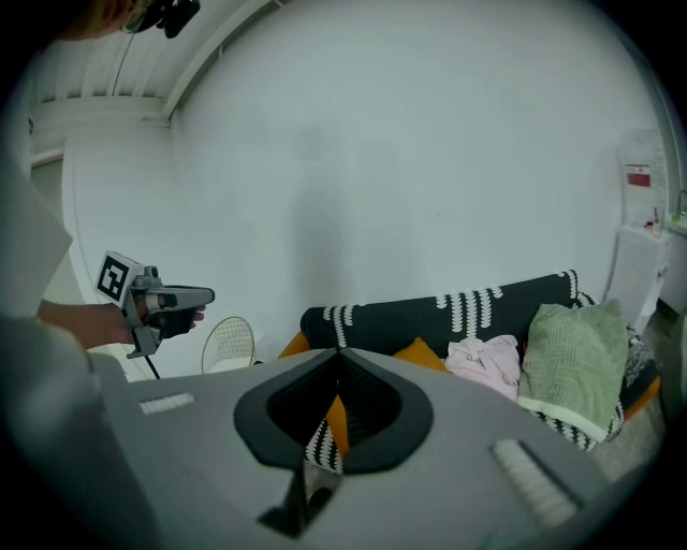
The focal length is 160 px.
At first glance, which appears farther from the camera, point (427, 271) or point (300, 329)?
point (300, 329)

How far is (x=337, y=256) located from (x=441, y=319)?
58.3cm

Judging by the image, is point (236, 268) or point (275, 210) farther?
point (236, 268)

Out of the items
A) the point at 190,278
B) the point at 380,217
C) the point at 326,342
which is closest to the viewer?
the point at 380,217

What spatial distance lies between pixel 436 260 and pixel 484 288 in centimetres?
28.3

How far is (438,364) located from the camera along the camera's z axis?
0.532 m

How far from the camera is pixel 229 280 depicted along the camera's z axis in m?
1.221

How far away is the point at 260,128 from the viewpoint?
0.655m

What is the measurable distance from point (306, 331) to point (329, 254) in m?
0.518

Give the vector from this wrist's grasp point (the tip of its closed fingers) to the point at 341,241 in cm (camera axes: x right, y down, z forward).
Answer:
(1.1, -18.9, 66.1)

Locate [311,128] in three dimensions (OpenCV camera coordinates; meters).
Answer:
(-0.133, -0.643, 0.593)

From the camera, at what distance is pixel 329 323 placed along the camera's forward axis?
0.912m

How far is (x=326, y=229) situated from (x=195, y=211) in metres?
1.279

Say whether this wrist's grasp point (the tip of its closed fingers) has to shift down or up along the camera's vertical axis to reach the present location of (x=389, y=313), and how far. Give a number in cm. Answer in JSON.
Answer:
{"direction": "down", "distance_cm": 16.5}

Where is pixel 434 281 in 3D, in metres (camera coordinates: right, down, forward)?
(0.429, 0.058, 0.684)

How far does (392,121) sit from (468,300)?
81.4 cm

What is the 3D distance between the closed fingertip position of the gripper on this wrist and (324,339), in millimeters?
910

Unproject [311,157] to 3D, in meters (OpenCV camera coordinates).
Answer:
(-0.134, -0.516, 0.652)

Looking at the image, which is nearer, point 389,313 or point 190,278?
point 389,313

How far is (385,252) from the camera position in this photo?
0.716 meters

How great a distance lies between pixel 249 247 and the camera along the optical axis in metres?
0.995

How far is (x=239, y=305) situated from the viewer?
127.9cm

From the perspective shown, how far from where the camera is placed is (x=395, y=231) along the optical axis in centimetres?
66.4

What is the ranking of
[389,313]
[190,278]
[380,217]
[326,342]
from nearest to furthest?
1. [380,217]
2. [389,313]
3. [326,342]
4. [190,278]

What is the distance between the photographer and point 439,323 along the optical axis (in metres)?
0.657

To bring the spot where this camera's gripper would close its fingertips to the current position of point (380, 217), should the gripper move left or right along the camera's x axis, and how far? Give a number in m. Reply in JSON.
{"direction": "right", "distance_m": 0.176}

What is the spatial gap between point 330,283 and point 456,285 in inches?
25.06
